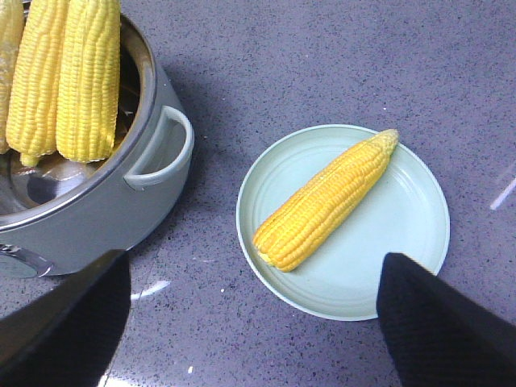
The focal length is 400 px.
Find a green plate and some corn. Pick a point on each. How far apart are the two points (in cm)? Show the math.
Green plate: at (401, 217), depth ~ 39.0 cm
Corn: at (294, 231), depth ~ 35.2 cm
Offset in the image plane ~ 10.7 cm
Depth offset = 39.0 - 35.2 = 3.8 cm
Total distance = sqrt(offset in the image plane**2 + depth offset**2) = sqrt(10.7**2 + 3.8**2) = 11.4 cm
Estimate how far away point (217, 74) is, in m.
0.503
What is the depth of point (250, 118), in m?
0.470
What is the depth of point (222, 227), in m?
0.411
